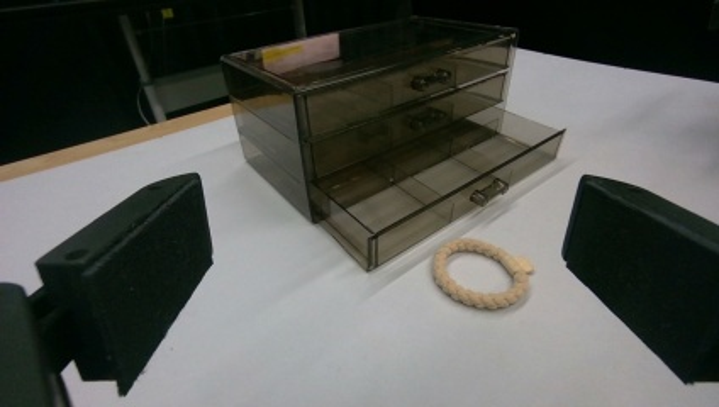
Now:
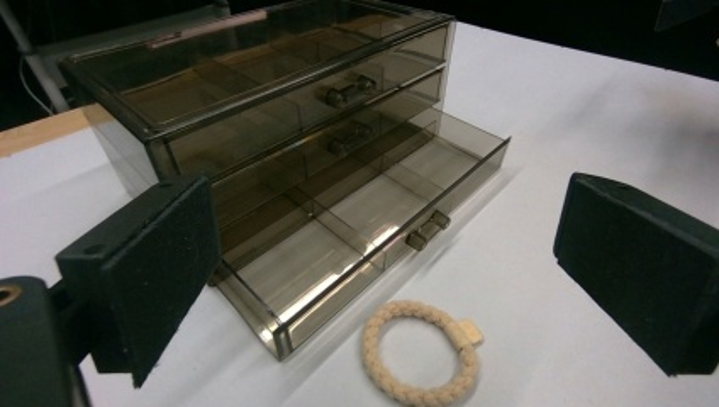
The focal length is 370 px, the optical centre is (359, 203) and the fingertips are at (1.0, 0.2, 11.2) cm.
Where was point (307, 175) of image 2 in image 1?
[392, 145]
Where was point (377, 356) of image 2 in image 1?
[445, 271]
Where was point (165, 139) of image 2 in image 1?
[305, 96]
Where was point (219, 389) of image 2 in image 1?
[322, 284]
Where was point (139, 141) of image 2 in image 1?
[287, 96]
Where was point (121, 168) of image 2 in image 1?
[253, 132]
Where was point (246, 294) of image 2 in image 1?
[343, 227]
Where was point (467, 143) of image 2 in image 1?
[526, 137]
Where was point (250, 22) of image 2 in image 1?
[350, 34]
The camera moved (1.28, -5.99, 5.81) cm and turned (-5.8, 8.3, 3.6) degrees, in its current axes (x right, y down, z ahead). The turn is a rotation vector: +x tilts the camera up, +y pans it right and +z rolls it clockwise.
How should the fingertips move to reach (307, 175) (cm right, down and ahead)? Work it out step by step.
Same point in image 1: (392, 145)
Lens distortion: small
With the camera's turn undone = (392, 145) rotated by (5.8, -8.3, -3.6) degrees = (333, 106)
Shift in y = 106 - 175 = -69 px
Pixels from centre = 106 - 203 = -97 px
Depth = (focal length * move down - pixels from centre * move ahead) / shift = (370 * (-5.99) - (-97) * 5.81) / (-69) = (-2216.3 - (-563.57)) / (-69) = -1652.73 / (-69) = 24.0 cm
Right of the camera = (x - centre x) * depth / focal length = (307 - 359) * 24.0 / 370 = -3.4 cm
Down from the camera = (y - centre y) * depth / focal length = (175 - 203) * 24.0 / 370 = -1.8 cm
Offset = (right, down, depth) - fingertips = (-3.4, -1.8, 24.0) - (1.0, 0.2, 11.2) = (-4.4, -2.0, 12.8) cm
Would the fingertips close on that exact spot? no
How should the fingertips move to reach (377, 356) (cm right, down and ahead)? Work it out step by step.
Same point in image 1: (445, 271)
Lens distortion: small
With the camera's turn undone = (445, 271) rotated by (5.8, -8.3, -3.6) degrees = (392, 228)
Shift in y = 228 - 356 = -128 px
Pixels from centre = 228 - 203 = 25 px
Depth = (focal length * move down - pixels from centre * move ahead) / shift = (370 * (-5.99) - 25 * 5.81) / (-128) = (-2216.3 - 145.25) / (-128) = -2361.55 / (-128) = 18.4 cm
Right of the camera = (x - centre x) * depth / focal length = (377 - 359) * 18.4 / 370 = 0.9 cm
Down from the camera = (y - centre y) * depth / focal length = (356 - 203) * 18.4 / 370 = 7.6 cm
Offset = (right, down, depth) - fingertips = (0.9, 7.6, 18.4) - (1.0, 0.2, 11.2) = (-0.1, 7.4, 7.2) cm
Would the fingertips close on that exact spot? no
